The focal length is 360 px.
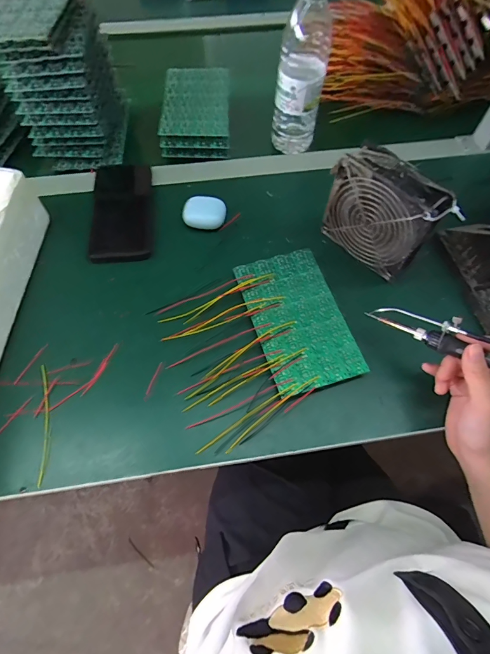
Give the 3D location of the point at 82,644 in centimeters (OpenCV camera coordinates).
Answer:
(-40.0, 78.3, 88.5)

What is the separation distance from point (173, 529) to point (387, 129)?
1121 millimetres

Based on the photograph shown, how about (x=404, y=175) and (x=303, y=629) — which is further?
(x=404, y=175)

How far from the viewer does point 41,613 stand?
0.910m

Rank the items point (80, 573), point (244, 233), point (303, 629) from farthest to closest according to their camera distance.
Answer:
point (80, 573)
point (244, 233)
point (303, 629)

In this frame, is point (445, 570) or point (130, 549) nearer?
point (445, 570)

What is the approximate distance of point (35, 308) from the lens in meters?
0.435

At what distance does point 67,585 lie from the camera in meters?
0.934

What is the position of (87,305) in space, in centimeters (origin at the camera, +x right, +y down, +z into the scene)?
(-19.3, -2.7, 44.1)

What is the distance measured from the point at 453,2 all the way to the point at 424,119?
0.548 feet

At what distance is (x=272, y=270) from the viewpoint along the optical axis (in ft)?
1.473

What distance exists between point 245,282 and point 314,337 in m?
0.107

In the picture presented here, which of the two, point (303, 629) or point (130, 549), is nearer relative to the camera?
point (303, 629)

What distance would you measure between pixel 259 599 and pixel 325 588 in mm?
61

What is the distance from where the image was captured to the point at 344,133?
0.743 metres

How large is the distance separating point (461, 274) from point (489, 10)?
376 mm

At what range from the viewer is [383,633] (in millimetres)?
207

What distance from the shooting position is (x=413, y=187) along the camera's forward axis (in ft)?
1.224

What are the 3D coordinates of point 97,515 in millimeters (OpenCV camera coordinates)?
(-414, 528, 1008)

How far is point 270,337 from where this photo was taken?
410 mm

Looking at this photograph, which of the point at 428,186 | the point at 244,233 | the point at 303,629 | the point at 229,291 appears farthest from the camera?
the point at 244,233

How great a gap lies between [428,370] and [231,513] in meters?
0.300

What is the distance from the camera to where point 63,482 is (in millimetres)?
354
